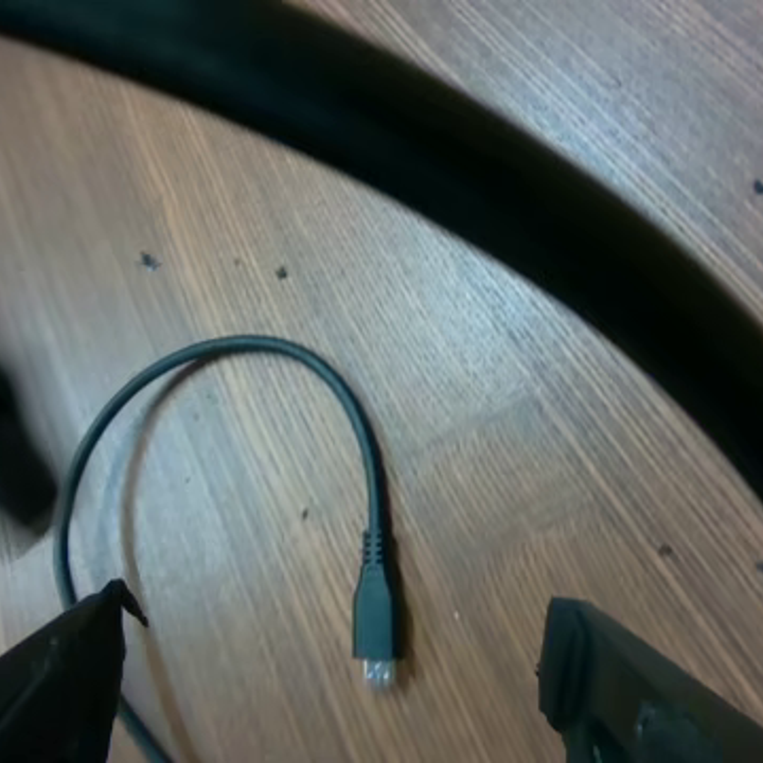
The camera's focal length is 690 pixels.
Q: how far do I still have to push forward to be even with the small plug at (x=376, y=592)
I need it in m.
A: Estimated 0.094 m.
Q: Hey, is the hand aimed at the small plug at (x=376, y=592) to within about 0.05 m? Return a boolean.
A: False
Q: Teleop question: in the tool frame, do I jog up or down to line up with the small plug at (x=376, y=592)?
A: The gripper should go down.
